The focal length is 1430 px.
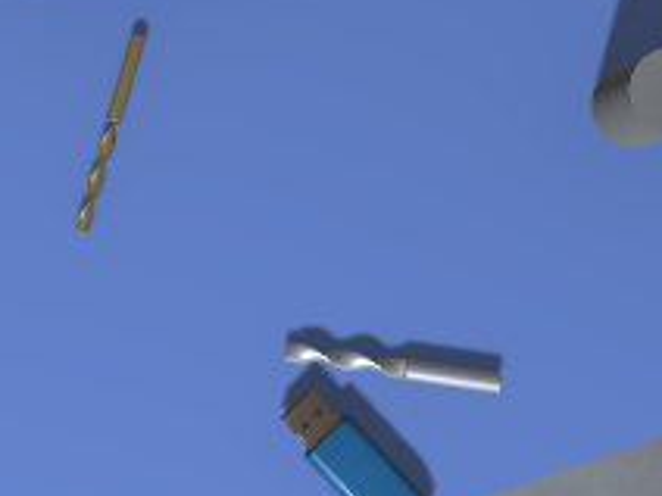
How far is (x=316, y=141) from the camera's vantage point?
417 millimetres

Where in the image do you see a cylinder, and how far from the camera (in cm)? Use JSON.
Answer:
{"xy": [654, 98], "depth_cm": 40.5}

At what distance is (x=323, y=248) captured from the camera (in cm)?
41.6

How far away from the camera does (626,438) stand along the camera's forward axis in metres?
0.43

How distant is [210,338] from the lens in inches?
16.09

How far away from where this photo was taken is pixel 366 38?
0.42 metres

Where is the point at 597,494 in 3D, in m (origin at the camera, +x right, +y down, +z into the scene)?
(0.075, 0.070, 0.427)

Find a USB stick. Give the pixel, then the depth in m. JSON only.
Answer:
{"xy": [360, 469], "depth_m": 0.406}

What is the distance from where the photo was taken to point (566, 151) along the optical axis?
43.0 cm

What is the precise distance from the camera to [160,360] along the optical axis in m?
0.41

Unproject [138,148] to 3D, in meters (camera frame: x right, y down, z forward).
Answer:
(-0.055, -0.029, 0.408)

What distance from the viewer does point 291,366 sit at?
0.41m
